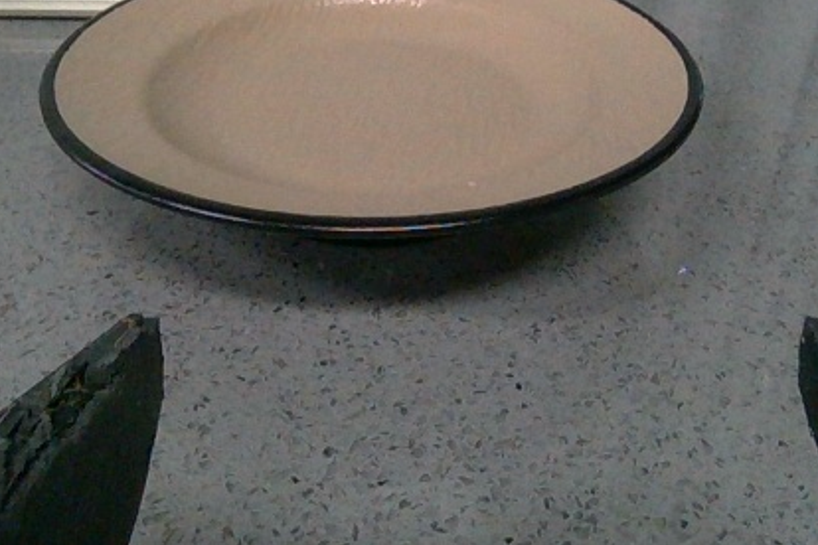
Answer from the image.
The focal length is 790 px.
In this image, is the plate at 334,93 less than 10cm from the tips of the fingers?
no
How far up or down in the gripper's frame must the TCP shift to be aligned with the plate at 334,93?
6.6cm down
